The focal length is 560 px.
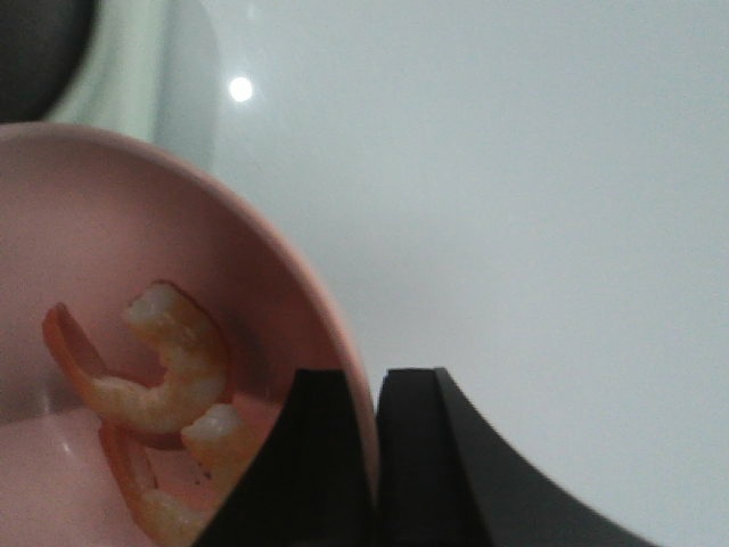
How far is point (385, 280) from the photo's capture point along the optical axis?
27.6 centimetres

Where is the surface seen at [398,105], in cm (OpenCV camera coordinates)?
(1.9, -8.0, 29.2)

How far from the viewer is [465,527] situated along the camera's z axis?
7.3 centimetres

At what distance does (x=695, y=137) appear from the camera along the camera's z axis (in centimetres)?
29.3

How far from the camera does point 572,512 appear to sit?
0.071m

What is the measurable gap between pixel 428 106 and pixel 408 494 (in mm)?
242

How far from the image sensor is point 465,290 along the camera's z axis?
0.907 ft

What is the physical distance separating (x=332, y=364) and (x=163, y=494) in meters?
0.064

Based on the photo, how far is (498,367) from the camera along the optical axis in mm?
270

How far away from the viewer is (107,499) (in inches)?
6.48

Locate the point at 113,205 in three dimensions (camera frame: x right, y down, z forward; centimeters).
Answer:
(-6.3, -1.4, 14.4)

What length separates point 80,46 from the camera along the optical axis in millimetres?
225

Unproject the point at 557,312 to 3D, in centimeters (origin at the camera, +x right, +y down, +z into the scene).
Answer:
(9.6, 2.6, 27.5)

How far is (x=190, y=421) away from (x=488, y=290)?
161mm

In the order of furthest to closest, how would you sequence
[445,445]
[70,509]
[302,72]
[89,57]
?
[302,72] → [89,57] → [70,509] → [445,445]

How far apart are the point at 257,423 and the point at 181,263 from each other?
5.1 cm

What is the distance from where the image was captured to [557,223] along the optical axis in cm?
28.3

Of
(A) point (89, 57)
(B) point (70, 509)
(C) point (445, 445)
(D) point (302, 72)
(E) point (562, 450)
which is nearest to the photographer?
(C) point (445, 445)

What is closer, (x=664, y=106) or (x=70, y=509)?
(x=70, y=509)

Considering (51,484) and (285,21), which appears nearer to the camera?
(51,484)

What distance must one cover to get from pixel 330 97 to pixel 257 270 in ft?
0.541

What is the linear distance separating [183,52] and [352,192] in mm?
114

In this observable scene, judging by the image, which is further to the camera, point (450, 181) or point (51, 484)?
point (450, 181)
